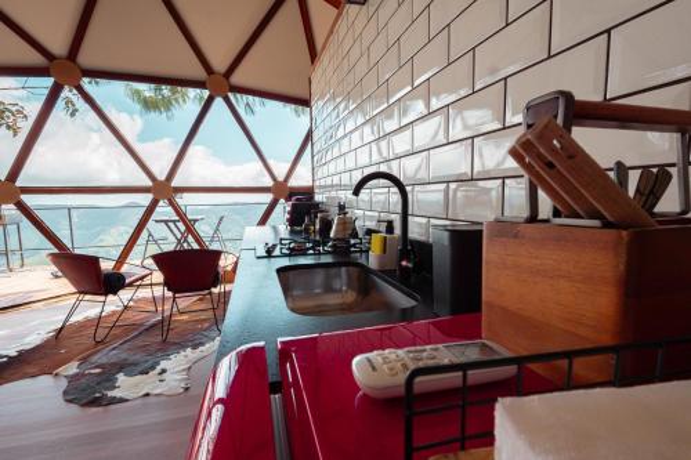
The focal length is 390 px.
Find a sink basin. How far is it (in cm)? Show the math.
Position in the image: (340, 289)
Edge pixels: (281, 285), (419, 299)
Size in the image = √((419 - 281)² + (299 - 285)²) = 139 px
Real size ≈ 34.8 cm
Depth = focal length · real size / size in the image = 390 · 34.8 / 139 = 97.6 cm
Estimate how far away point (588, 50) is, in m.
0.511
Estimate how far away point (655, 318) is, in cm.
35.3
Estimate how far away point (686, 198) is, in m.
0.411
